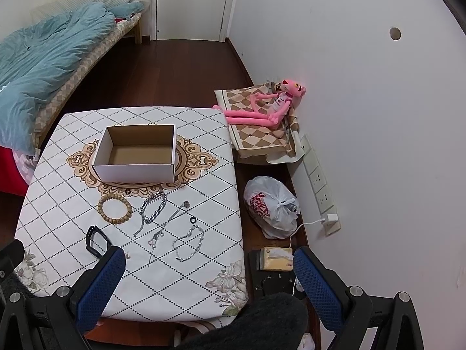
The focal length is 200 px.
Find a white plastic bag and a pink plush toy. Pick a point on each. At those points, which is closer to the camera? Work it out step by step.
White plastic bag: pixel (271, 210), depth: about 75.8 cm
Pink plush toy: pixel (282, 103), depth: about 84.0 cm
Comparison: 75.8 < 84.0
Closer to the camera: white plastic bag
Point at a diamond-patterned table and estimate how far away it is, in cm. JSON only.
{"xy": [57, 178], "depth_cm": 42.5}
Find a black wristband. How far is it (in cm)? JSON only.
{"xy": [96, 240], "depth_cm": 36.9}
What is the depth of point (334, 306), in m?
0.060
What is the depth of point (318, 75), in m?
0.650
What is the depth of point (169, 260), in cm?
37.4
